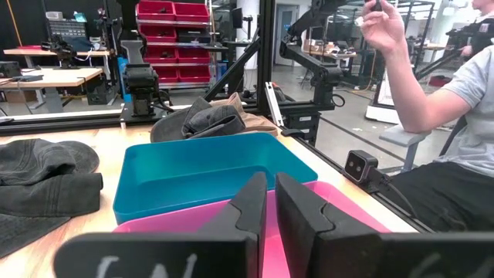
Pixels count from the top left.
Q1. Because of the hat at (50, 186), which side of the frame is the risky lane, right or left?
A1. left

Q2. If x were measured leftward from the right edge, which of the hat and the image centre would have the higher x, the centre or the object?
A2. the object

